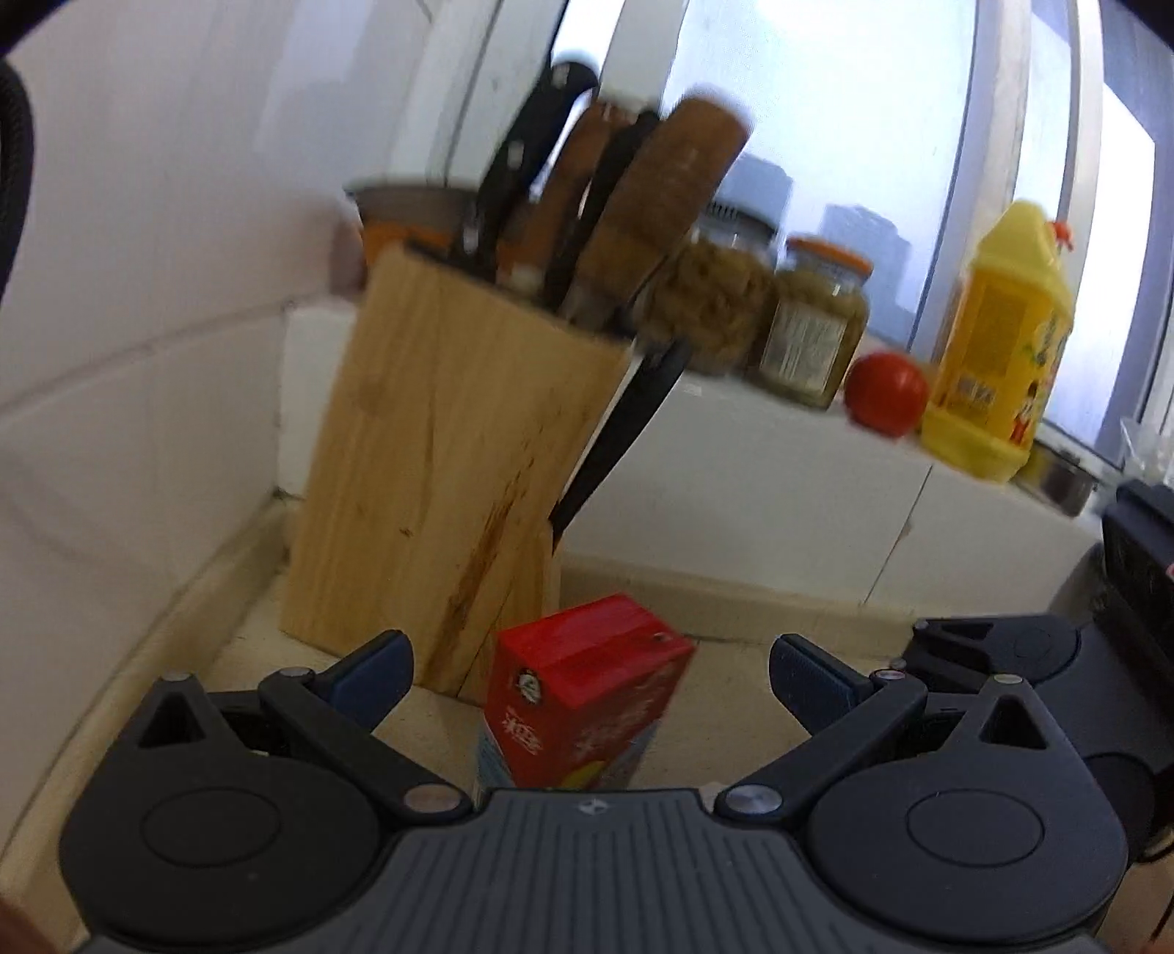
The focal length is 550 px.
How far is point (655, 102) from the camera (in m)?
0.335
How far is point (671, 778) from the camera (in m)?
0.255
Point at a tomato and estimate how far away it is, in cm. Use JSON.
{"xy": [884, 392], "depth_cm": 34.6}
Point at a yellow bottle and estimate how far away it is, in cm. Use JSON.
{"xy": [998, 367], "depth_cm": 31.1}
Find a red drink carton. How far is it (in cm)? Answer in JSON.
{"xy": [580, 697], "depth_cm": 15.9}
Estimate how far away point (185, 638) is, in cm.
20.6
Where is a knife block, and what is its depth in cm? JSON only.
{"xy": [440, 499], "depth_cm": 22.4}
